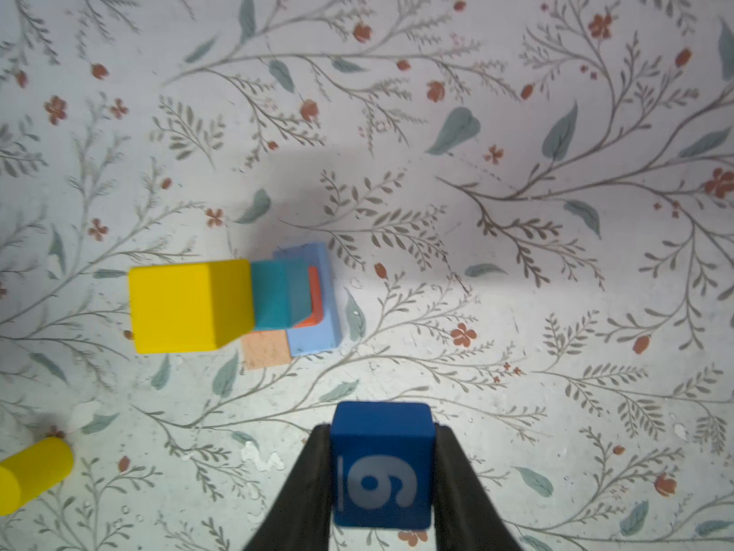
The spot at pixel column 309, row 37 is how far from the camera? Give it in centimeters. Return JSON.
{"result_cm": 18.8}
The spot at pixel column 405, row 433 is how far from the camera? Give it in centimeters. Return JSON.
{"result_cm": 8.3}
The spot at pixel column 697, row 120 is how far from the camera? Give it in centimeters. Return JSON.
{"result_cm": 15.9}
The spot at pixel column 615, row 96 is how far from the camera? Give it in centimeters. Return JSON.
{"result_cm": 16.5}
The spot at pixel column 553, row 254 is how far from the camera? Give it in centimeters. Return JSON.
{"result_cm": 17.5}
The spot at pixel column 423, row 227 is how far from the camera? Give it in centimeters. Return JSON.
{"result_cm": 18.5}
